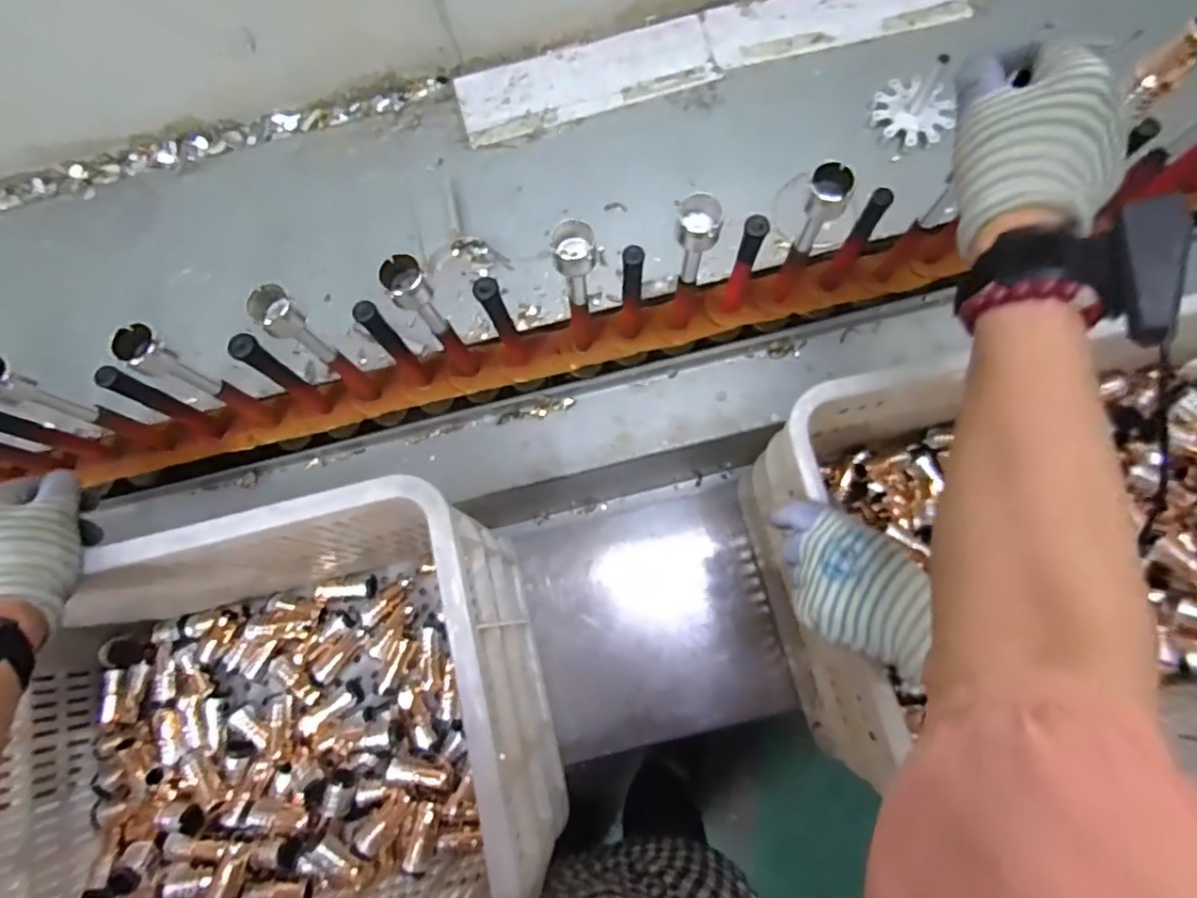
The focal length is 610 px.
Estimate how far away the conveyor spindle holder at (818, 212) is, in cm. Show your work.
Opposite edges: (832, 161), (784, 300)
Physical size ≈ 12.5 cm
Apparent size = √((832 − 784)² + (300 − 161)²) = 147 px
Depth = focal length × physical size ÷ apparent size = 610 × 12.5 ÷ 147 = 51.9 cm
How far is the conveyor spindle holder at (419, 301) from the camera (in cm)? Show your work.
Opposite edges: (391, 257), (464, 375)
Physical size ≈ 11.9 cm
Apparent size = √((464 − 391)² + (375 − 257)²) = 139 px
Depth = focal length × physical size ÷ apparent size = 610 × 11.9 ÷ 139 = 52.2 cm
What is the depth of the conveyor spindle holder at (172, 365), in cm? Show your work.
Opposite edges: (119, 328), (266, 426)
Physical size ≈ 15.0 cm
Apparent size = √((266 − 119)² + (426 − 328)²) = 177 px
Depth = focal length × physical size ÷ apparent size = 610 × 15.0 ÷ 177 = 51.7 cm
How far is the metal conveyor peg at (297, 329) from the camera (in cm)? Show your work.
Opposite edges: (255, 289), (367, 400)
Physical size ≈ 13.5 cm
Apparent size = √((367 − 255)² + (400 − 289)²) = 158 px
Depth = focal length × physical size ÷ apparent size = 610 × 13.5 ÷ 158 = 52.1 cm
